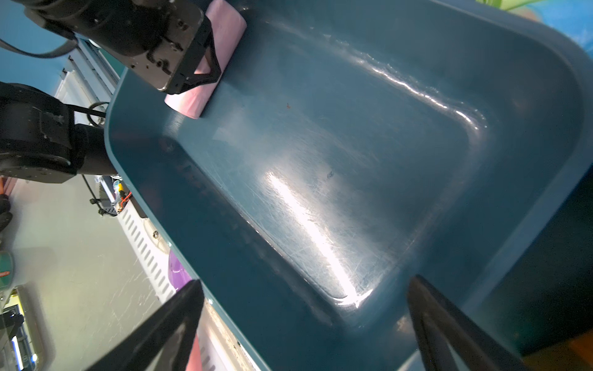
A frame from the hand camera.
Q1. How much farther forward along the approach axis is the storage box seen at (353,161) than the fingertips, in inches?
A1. About 4.9in.

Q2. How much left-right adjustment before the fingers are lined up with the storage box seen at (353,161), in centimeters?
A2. Right by 5.0cm.

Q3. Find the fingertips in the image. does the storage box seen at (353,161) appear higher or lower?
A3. Higher.

